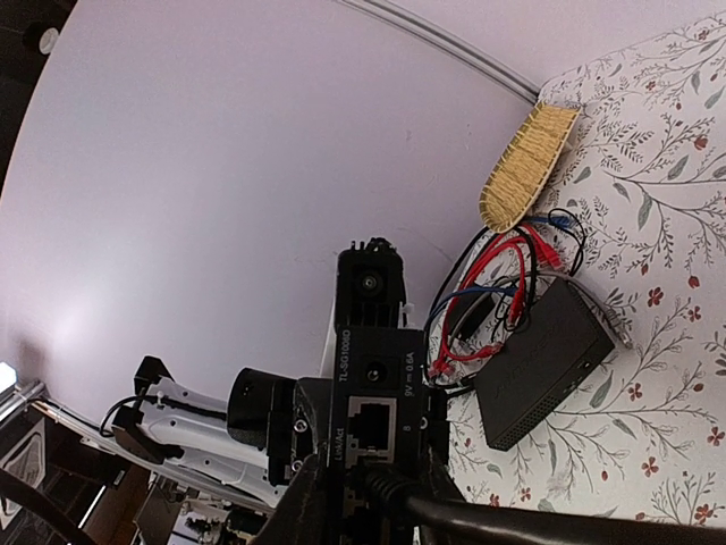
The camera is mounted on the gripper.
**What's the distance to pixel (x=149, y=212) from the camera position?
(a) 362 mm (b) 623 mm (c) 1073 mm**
(b)

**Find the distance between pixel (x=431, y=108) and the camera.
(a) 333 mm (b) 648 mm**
(b)

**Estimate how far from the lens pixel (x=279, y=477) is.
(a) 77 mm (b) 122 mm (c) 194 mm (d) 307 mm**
(c)

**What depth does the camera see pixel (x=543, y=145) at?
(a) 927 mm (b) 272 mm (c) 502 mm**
(c)

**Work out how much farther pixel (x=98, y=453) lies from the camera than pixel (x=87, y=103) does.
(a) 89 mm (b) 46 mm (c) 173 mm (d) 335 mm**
(c)

